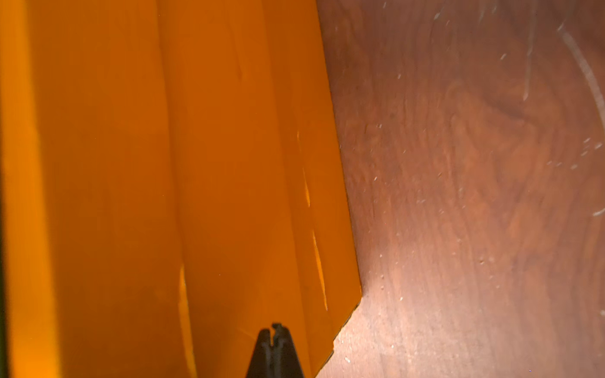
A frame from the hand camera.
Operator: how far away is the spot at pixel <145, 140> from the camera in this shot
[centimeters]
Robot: 8.3 centimeters.
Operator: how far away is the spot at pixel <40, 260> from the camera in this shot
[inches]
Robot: 2.4 inches.
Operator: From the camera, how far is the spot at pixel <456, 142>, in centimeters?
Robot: 23.1 centimeters.
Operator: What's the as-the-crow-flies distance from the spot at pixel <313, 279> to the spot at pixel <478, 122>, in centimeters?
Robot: 16.2 centimeters.
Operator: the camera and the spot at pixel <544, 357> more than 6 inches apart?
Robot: Yes.
